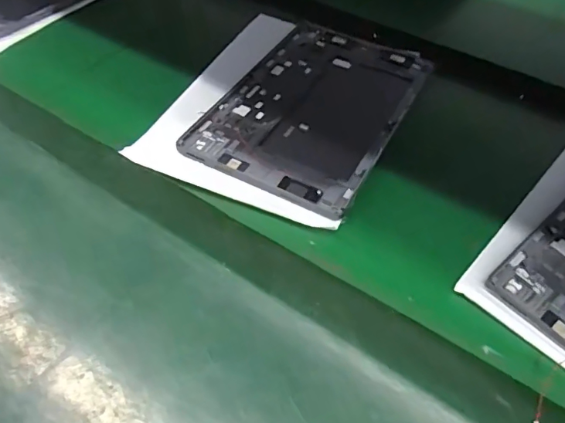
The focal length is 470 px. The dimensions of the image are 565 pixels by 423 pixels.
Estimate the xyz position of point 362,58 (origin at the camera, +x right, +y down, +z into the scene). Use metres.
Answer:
(0.091, -0.175, 0.536)

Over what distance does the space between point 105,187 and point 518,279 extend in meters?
0.33

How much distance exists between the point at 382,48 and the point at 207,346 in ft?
1.31

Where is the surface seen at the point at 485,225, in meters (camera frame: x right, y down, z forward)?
(0.165, 0.011, 0.383)

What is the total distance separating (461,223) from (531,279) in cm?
6.5

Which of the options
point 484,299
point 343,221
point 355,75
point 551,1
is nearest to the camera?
point 484,299

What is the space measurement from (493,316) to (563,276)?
6.9 cm

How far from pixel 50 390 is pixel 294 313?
0.16 metres

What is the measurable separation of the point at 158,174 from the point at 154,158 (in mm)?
33

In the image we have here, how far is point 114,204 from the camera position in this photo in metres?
0.38

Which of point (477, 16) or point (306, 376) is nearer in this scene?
point (306, 376)

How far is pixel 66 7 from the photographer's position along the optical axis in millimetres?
594

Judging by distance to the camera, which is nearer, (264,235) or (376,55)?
(264,235)

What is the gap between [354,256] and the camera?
0.36m

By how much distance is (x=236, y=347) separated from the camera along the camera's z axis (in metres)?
0.31

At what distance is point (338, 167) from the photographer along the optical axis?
1.373 feet

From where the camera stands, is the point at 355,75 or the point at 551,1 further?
the point at 551,1

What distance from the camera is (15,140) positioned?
432 millimetres

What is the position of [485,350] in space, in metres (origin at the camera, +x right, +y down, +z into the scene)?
(0.136, 0.093, 0.317)

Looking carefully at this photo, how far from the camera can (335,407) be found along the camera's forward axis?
0.29 meters

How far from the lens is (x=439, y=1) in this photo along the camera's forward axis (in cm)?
74.7

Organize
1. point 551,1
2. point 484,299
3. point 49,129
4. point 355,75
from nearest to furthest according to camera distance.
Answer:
point 484,299 → point 49,129 → point 355,75 → point 551,1

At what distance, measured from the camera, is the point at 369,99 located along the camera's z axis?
483 mm
